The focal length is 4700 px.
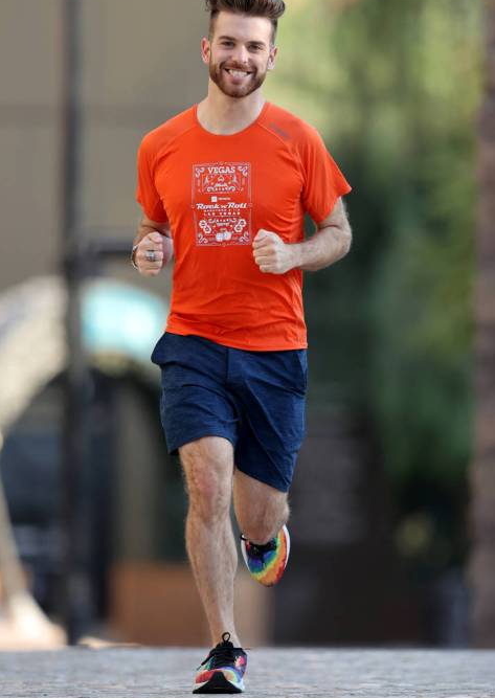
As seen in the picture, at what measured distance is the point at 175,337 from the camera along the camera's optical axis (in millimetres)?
14180

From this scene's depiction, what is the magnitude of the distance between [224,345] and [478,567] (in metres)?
11.5

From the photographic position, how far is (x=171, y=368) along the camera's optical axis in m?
14.2

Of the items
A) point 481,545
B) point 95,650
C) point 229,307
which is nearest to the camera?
point 229,307

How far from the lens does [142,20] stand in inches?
1801

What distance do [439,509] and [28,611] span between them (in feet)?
64.4

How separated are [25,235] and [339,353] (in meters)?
10.8

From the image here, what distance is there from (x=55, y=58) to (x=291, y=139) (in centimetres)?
3182

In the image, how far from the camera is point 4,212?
44.5 m

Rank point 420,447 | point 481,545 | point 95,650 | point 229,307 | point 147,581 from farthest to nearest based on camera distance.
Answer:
point 420,447 → point 147,581 → point 481,545 → point 95,650 → point 229,307

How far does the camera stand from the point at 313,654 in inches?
697

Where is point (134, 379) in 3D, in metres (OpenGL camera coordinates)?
(-1.06, -0.28, -43.87)

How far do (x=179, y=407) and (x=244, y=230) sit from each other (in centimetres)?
59

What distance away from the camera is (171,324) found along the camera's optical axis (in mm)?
14258

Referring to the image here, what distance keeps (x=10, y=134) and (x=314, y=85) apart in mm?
7761

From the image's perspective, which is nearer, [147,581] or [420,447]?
[147,581]

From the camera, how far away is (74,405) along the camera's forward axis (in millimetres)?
28312

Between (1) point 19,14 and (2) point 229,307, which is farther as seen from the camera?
(1) point 19,14

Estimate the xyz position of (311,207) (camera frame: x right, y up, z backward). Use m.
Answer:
(0.19, 0.42, -14.11)

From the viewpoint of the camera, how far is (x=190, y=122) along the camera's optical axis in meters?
14.1

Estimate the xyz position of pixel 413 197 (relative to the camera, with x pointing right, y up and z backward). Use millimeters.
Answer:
(1870, 1705, -52784)

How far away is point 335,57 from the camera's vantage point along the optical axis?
2068 inches

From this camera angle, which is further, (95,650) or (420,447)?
(420,447)
